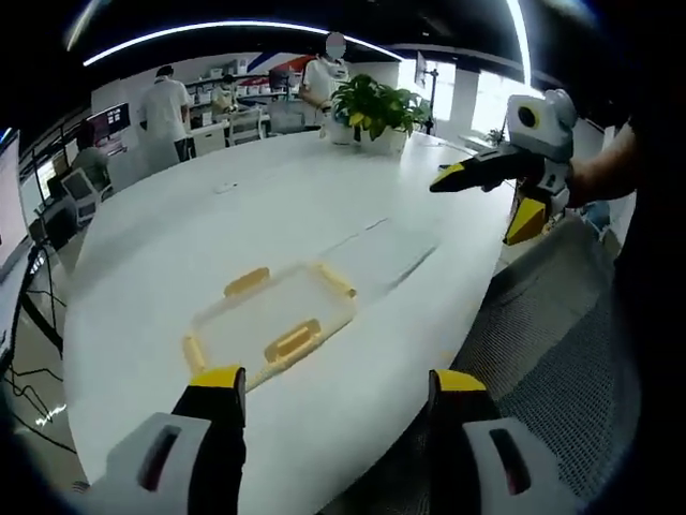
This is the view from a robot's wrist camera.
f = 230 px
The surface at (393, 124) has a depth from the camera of 72.9 cm.
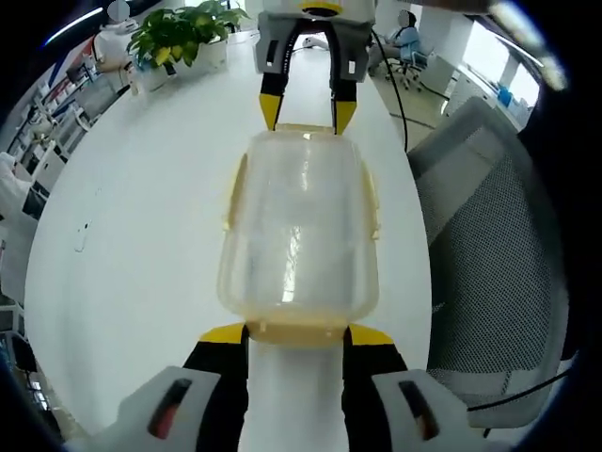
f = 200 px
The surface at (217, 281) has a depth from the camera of 19.8 cm.
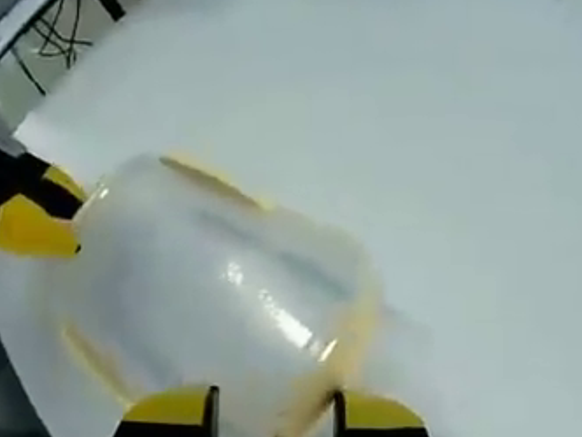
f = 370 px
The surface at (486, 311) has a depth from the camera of 17.8 cm.
